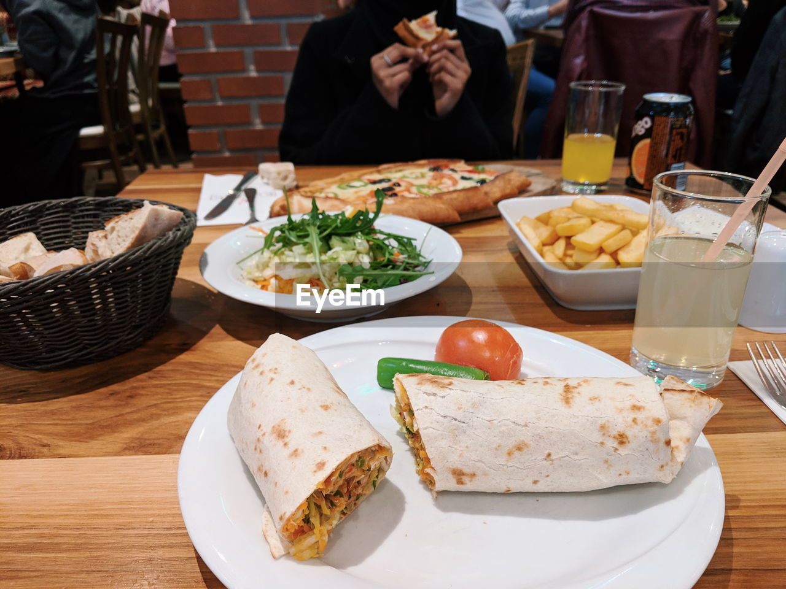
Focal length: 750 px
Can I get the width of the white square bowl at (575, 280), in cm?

12.1 cm

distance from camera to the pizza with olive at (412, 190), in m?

0.753 m

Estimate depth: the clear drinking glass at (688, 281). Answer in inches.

17.3 in

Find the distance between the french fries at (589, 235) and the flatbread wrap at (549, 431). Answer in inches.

8.2 in

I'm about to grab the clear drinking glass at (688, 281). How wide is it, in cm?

6.3 cm

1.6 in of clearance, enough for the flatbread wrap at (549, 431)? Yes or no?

no

